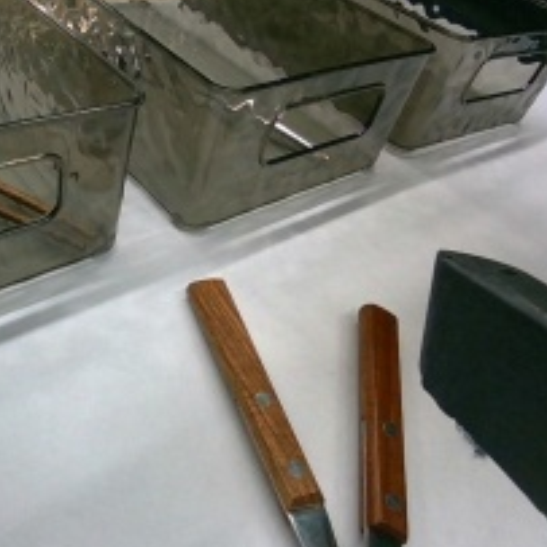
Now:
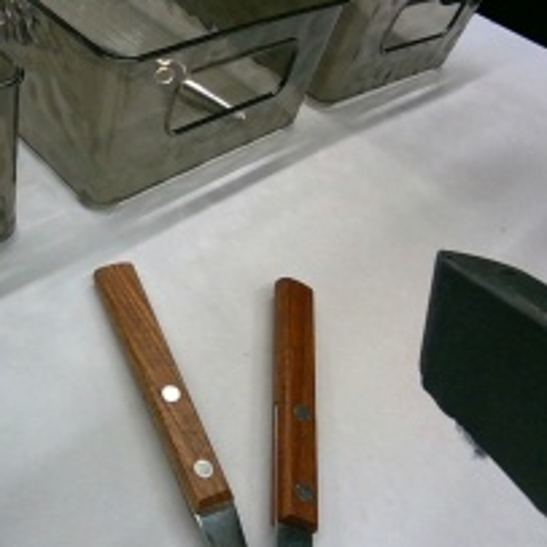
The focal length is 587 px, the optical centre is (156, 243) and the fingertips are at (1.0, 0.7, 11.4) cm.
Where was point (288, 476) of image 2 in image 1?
[377, 487]
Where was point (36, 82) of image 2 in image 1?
[140, 112]
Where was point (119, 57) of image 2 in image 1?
[226, 88]
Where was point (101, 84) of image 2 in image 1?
[204, 114]
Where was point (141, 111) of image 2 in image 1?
[239, 141]
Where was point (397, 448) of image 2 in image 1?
[485, 476]
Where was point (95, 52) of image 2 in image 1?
[203, 83]
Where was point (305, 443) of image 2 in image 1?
[394, 457]
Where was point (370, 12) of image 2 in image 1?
[453, 64]
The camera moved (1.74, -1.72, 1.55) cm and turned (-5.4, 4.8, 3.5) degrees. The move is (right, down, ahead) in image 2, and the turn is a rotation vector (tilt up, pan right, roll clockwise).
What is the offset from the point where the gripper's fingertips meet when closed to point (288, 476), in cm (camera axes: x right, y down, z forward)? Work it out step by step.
In image 1: (377, 487)
Lens distortion: small
With the camera's turn undone = (377, 487) rotated by (5.4, -4.8, -3.5) degrees = (328, 407)
Shift in y = 407 - 476 = -69 px
Pixels from centre = 407 - 243 = 164 px
Depth = (focal length * move down - pixels from centre * move ahead) / shift = (587 * (-1.72) - 164 * 1.55) / (-69) = (-1009.64 - 254.2) / (-69) = -1263.84 / (-69) = 18.3 cm
Right of the camera = (x - centre x) * depth / focal length = (288 - 156) * 18.3 / 587 = 4.1 cm
Down from the camera = (y - centre y) * depth / focal length = (476 - 243) * 18.3 / 587 = 7.3 cm
Offset = (right, down, depth) - fingertips = (4.1, 7.3, 18.3) - (1.0, 0.7, 11.4) = (3.1, 6.6, 6.9) cm
Between the fingers? no
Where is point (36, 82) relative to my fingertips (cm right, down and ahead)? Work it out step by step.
In image 1: (140, 112)
Lens distortion: small
With the camera's turn undone = (140, 112) rotated by (5.4, -4.8, -3.5) degrees = (80, 54)
Shift in x = 80 - 36 = 44 px
Pixels from centre = 80 - 156 = -76 px
Depth = (focal length * move right - pixels from centre * move ahead) / shift = (587 * 1.74 - (-76) * 1.55) / 44 = (1021.38 - (-117.8)) / 44 = 1139.18 / 44 = 25.9 cm
Right of the camera = (x - centre x) * depth / focal length = (36 - 156) * 25.9 / 587 = -5.3 cm
Down from the camera = (y - centre y) * depth / focal length = (82 - 243) * 25.9 / 587 = -7.1 cm
Offset = (right, down, depth) - fingertips = (-5.3, -7.1, 25.9) - (1.0, 0.7, 11.4) = (-6.3, -7.8, 14.5) cm
Between the fingers? no
